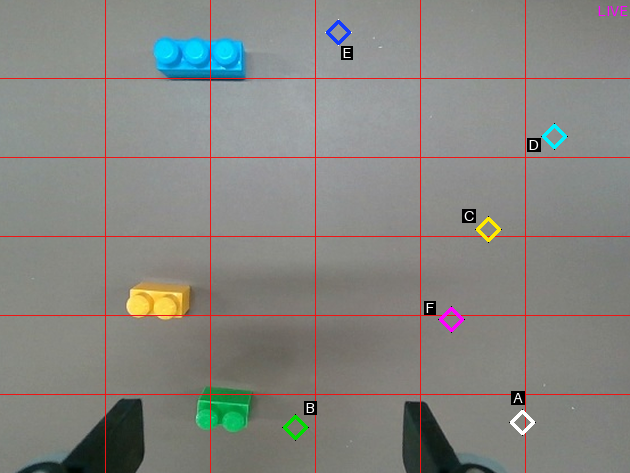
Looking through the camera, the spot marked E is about 523 mm away.
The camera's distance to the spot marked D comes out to 549 mm.
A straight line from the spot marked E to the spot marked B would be 502 mm long.
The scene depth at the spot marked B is 582 mm.
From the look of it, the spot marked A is 594 mm from the camera.
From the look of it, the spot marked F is 572 mm from the camera.
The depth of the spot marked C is 560 mm.
